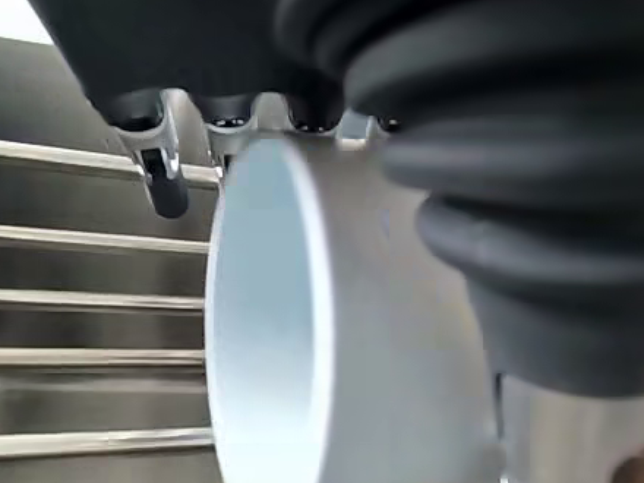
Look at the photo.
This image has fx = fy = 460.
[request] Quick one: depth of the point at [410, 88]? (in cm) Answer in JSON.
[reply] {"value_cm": 5.8}
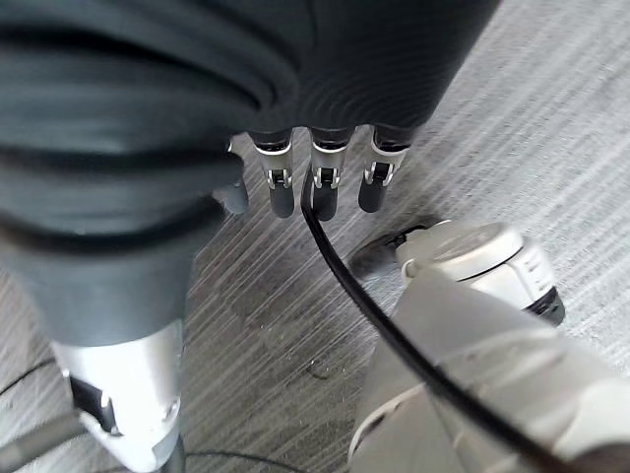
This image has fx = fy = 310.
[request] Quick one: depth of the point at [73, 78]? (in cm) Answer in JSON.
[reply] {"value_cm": 4.1}
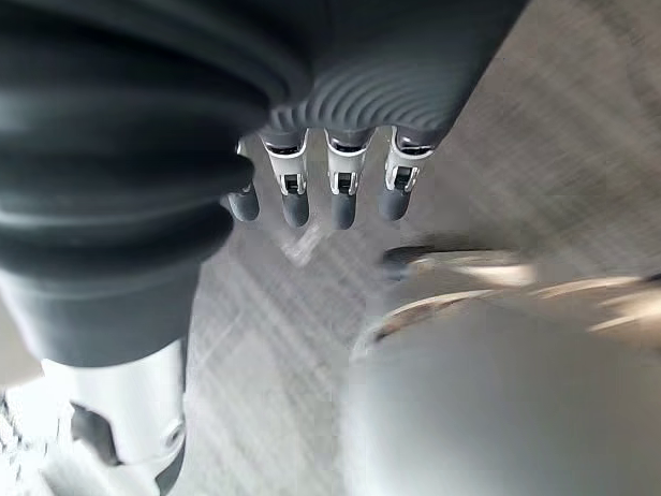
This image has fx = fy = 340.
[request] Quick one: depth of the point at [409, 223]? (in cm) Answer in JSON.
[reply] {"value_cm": 64.2}
